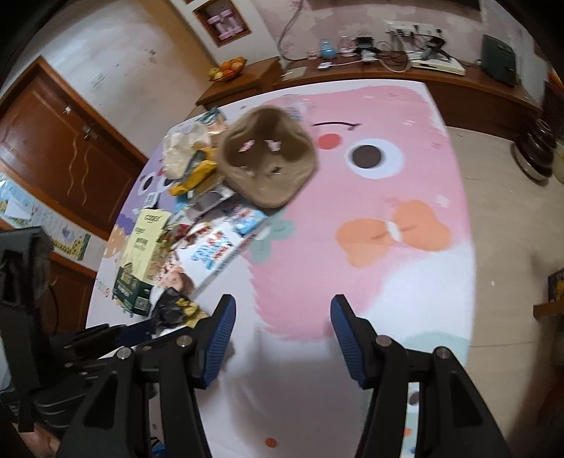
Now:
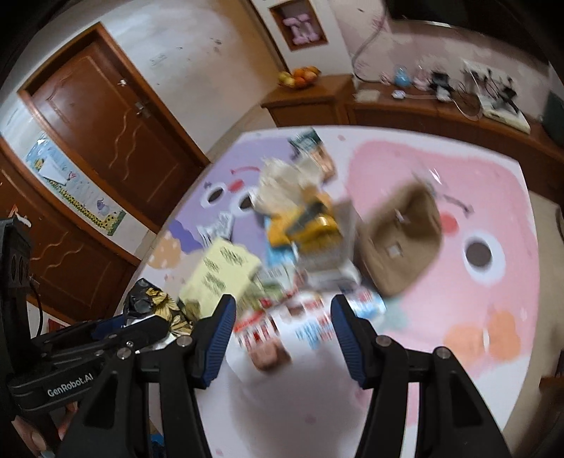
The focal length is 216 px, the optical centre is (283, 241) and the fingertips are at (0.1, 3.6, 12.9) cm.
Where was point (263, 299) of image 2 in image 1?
[167, 237]
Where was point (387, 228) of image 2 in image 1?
[262, 156]
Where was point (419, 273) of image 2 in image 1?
[299, 185]
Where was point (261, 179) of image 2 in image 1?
[165, 151]
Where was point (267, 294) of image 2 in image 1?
[170, 232]
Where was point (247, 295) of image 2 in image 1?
[160, 240]
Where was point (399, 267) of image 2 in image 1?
[278, 184]
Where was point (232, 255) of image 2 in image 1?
[152, 217]
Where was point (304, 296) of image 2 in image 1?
[197, 227]
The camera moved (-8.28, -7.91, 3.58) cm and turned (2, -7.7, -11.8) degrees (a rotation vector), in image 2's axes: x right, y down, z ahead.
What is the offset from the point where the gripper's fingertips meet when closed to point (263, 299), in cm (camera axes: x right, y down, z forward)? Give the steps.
Same point in image 1: (167, 237)
Lens distortion: large, but it mostly cancels out here
Corrected for the turn = (167, 237) rotated by (-2, 7.7, 11.8) degrees = (204, 225)
Parallax in y = 225 - 299 = -74 px
Pixels from centre = 225 - 241 = -16 px
Depth = (focal length * move down - pixels from centre * move ahead) / parallax = (216 * (-7.91) - (-16) * 3.58) / (-74) = (-1708.56 - (-57.28)) / (-74) = -1651.28 / (-74) = 22.3 cm
Right of the camera: about -2.1 cm
Down from the camera: about 6.2 cm
Offset = (right, down, depth) - fingertips = (-2.1, 6.2, 22.3) - (0.1, 3.6, 12.9) = (-2.2, 2.6, 9.4) cm
Would closing now pinch that exact spot? no
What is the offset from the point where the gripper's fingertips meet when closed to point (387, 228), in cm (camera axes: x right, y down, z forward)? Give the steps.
Same point in image 1: (262, 156)
Lens distortion: too large to triangulate
Depth by eye: about 21.0 cm
Right of the camera: about 11.0 cm
Down from the camera: about -1.4 cm
Offset = (right, down, depth) - fingertips = (11.0, -1.4, 21.0) - (0.1, 3.6, 12.9) = (10.9, -5.0, 8.1) cm
Would closing now pinch that exact spot? no
